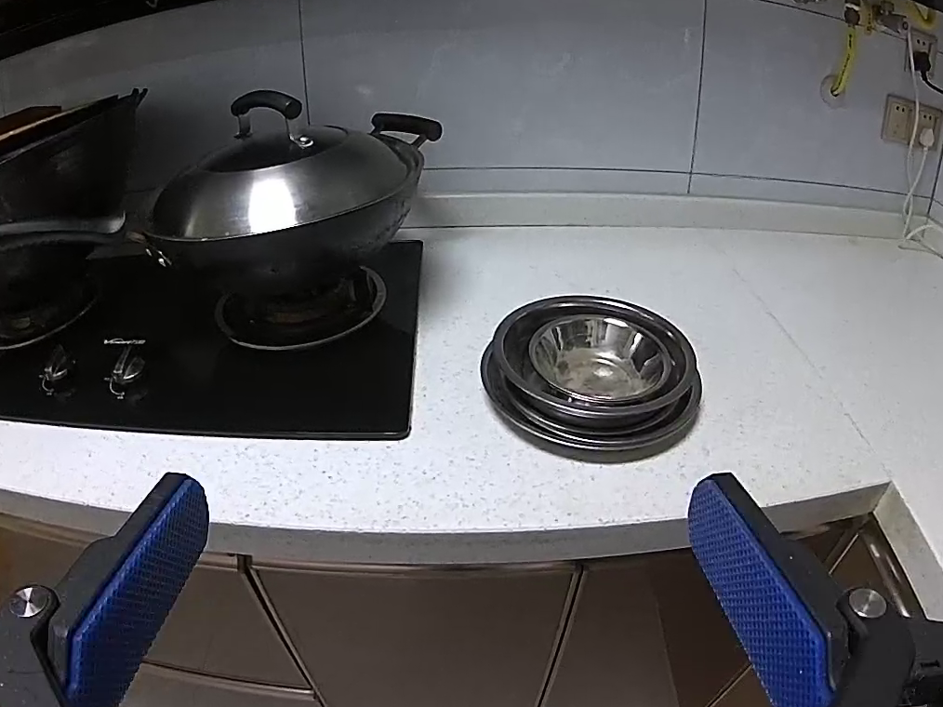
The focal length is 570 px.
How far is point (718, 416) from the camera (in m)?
0.474
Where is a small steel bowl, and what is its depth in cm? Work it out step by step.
Location: (591, 357)
Edge pixels: (531, 360), (669, 360)
Size in the image = 669 - 531 = 138 px
Real size ≈ 12.6 cm
Distance = focal length · real size / size in the image = 570 · 12.6 / 138 = 52.0 cm
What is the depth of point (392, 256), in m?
0.757
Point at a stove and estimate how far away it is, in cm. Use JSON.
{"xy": [152, 357], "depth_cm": 56.7}
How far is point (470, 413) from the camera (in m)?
0.497
